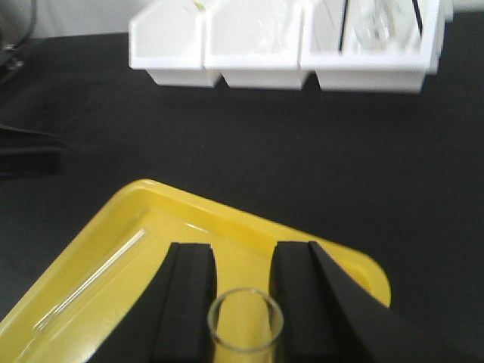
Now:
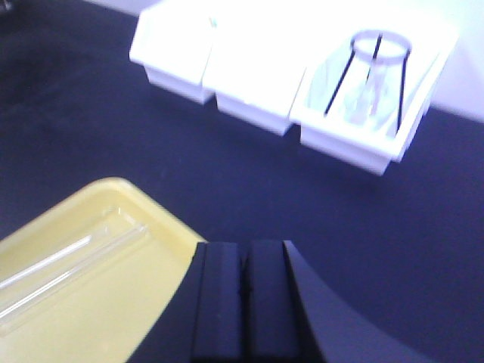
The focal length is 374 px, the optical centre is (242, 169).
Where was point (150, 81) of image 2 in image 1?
[157, 83]
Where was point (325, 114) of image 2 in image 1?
[339, 52]
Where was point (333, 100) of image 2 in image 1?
[343, 35]
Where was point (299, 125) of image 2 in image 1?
[314, 72]
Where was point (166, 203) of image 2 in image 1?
[198, 189]
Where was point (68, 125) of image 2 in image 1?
[91, 148]
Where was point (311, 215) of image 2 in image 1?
[352, 156]
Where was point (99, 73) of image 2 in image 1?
[110, 93]
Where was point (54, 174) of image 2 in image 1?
[88, 194]
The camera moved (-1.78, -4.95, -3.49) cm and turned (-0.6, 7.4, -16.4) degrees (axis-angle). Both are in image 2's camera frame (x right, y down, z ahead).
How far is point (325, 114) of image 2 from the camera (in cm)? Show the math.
Same point in image 1: (339, 52)
Lens distortion: small
Corrected for the turn = (339, 52) rotated by (0.6, -7.4, 16.4) degrees = (318, 76)
Disparity in y = 76 − 114 = -38 px
Pixels from centre = 76 − 169 = -93 px
Depth = (focal length × move down − pixels from centre × move ahead) / disparity = (374 × (-4.95) − (-93) × (-3.49)) / (-38) = (-1851.3 − 324.57) / (-38) = -2175.87 / (-38) = 57.3 cm
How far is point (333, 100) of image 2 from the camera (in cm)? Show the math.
Same point in image 1: (343, 35)
Lens distortion: small
Corrected for the turn = (343, 35) rotated by (0.6, -7.4, 16.4) degrees = (326, 61)
Disparity in y = 61 − 100 = -39 px
Pixels from centre = 61 − 169 = -108 px
Depth = (focal length × move down − pixels from centre × move ahead) / disparity = (374 × (-4.95) − (-108) × (-3.49)) / (-39) = (-1851.3 − 376.92) / (-39) = -2228.22 / (-39) = 57.1 cm
